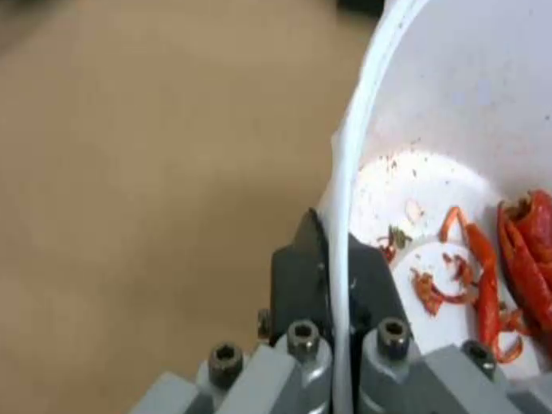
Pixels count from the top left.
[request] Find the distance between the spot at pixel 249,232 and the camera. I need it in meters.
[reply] 0.271 meters
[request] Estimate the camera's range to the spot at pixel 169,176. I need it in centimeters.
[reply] 28.5 centimeters
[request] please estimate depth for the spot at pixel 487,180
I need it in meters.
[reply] 0.236 meters
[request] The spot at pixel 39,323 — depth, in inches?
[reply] 8.7 inches
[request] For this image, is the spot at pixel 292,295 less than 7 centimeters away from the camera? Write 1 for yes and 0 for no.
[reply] 0
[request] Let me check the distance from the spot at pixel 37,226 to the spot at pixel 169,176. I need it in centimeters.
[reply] 8.7 centimeters
